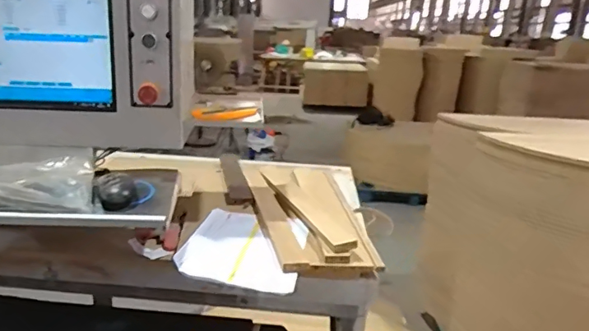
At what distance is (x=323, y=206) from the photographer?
106.2 centimetres

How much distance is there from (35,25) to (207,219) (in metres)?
0.472

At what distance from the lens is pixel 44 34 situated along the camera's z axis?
33.52 inches

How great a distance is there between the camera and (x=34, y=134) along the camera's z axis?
89.3 centimetres

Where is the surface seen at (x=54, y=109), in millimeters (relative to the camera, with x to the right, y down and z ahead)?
(-437, -101, 885)

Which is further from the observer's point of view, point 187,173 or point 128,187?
point 187,173

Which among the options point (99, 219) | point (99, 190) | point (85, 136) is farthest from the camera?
point (85, 136)

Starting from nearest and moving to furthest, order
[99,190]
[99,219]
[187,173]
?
[99,219]
[99,190]
[187,173]

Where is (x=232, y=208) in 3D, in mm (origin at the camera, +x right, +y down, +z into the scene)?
(-138, 94, 1082)

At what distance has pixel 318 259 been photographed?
87.1 centimetres

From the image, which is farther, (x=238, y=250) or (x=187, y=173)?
(x=187, y=173)

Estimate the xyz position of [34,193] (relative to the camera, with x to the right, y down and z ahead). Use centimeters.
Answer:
(-41.0, 4.4, 75.9)

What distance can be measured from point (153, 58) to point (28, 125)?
26.0 cm

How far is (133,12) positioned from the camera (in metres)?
0.861

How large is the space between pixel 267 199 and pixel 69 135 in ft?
1.477

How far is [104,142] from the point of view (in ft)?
3.005

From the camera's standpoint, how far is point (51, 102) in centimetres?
87.8

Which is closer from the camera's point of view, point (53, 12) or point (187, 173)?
point (53, 12)

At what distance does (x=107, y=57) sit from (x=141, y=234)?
32.8 centimetres

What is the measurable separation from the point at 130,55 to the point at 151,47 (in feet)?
0.137

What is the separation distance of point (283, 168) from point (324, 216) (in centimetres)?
41.3

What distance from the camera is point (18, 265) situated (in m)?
0.880

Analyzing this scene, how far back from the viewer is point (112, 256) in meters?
0.914
